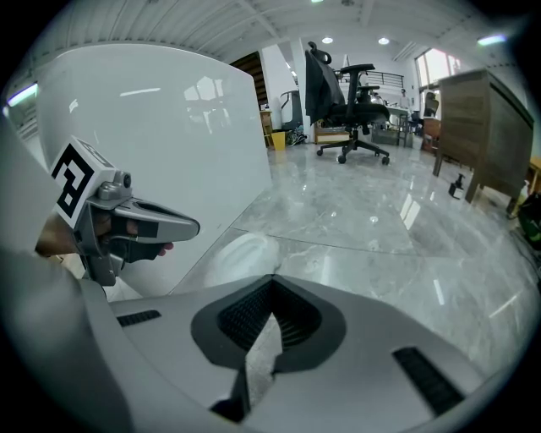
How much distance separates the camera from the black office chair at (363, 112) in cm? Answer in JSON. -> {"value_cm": 63.5}
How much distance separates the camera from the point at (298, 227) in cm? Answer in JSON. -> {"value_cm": 37.2}
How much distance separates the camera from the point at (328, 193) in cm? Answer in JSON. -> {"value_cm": 51.6}
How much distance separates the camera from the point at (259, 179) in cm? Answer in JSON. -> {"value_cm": 59.2}
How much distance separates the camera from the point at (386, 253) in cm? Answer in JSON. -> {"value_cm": 23.7}
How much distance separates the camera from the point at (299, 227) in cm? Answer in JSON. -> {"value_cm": 37.1}
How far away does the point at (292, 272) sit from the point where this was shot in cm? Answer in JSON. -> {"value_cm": 25.7}
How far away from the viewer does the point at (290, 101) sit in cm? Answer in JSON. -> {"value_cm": 261.5}
